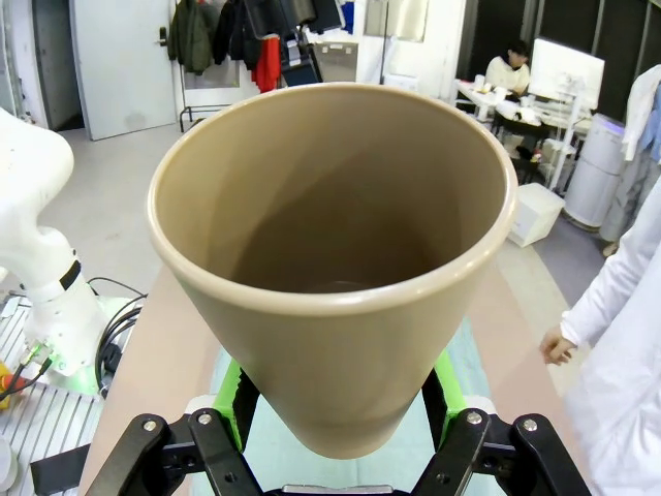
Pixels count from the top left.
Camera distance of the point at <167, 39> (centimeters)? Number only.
305.6

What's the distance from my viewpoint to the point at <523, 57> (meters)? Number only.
2.888

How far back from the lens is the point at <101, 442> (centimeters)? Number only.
34.0

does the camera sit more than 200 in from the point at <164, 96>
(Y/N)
N

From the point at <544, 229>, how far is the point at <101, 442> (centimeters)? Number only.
251.9

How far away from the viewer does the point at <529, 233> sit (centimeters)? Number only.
210.4

